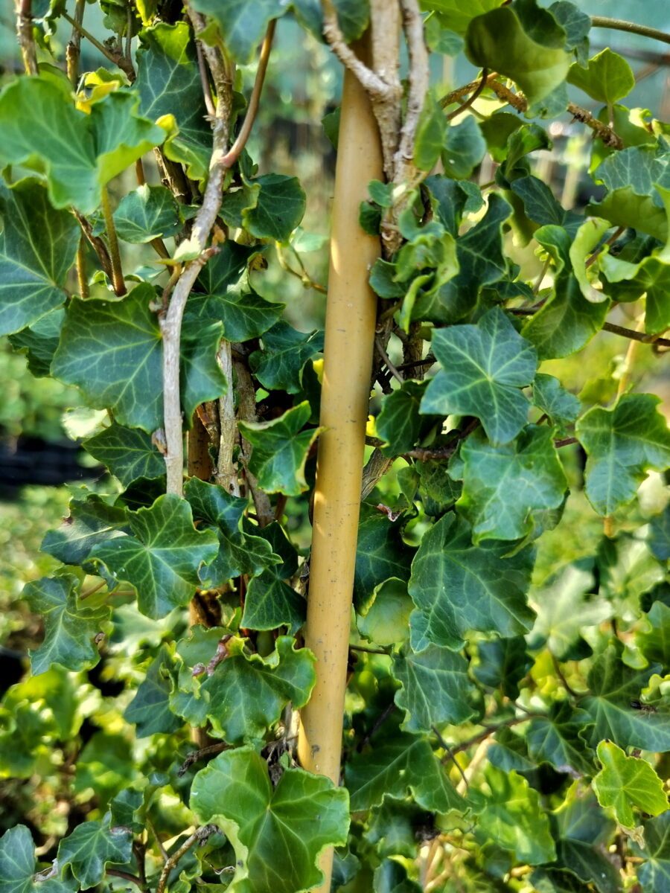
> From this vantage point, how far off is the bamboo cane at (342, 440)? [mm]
375 millimetres
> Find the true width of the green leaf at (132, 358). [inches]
2.5 inches
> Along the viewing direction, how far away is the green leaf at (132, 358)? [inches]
14.7 inches
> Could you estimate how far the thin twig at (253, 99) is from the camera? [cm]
35.1 centimetres
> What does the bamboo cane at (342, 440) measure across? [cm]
1.4 centimetres
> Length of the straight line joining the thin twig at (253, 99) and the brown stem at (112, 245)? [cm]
7.4 centimetres
